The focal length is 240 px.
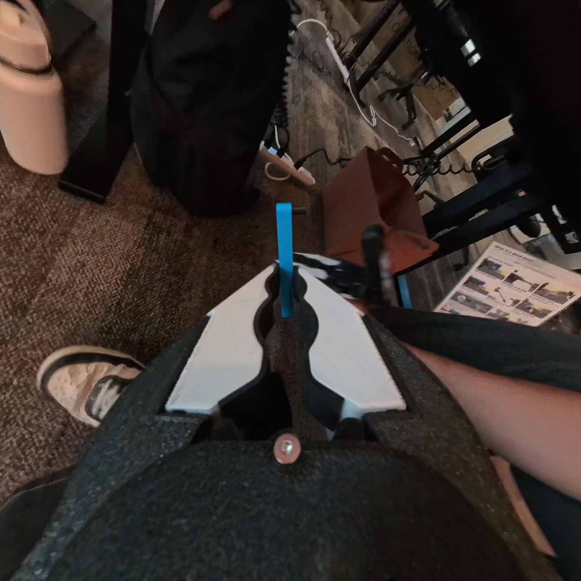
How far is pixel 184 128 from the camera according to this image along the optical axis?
0.493 meters

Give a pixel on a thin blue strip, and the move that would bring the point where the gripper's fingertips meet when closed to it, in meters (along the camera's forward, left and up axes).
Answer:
(284, 248), offset (-0.017, 0.003, 0.009)

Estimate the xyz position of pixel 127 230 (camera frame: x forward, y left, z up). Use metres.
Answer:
(0.555, 0.371, 0.137)

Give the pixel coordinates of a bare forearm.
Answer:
(471, 408)

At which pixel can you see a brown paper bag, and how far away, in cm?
(371, 204), 79.4 cm

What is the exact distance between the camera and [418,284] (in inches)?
49.96

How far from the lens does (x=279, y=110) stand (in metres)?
0.850

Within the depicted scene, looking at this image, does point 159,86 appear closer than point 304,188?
Yes

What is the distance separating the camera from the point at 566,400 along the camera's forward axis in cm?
23.2

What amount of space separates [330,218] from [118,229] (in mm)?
710

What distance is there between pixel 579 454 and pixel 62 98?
0.815 metres

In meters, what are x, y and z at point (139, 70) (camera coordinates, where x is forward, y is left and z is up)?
(0.450, 0.278, 0.407)

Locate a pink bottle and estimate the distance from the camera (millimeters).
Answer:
(28, 110), 390 millimeters

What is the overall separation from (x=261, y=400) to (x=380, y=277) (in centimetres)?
29.5

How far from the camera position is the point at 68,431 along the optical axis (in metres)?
0.391

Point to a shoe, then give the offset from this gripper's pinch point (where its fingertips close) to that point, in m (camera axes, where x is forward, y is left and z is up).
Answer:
[85, 383], offset (0.222, 0.316, -0.158)

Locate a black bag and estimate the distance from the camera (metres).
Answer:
(204, 110), 0.479 metres

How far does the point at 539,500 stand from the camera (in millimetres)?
258

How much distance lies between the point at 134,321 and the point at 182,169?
35.3cm

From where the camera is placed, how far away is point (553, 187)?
2.332 feet

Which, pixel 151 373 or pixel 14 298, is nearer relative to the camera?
pixel 151 373

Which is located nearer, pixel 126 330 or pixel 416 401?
pixel 416 401

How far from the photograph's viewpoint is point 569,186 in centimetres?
63.9
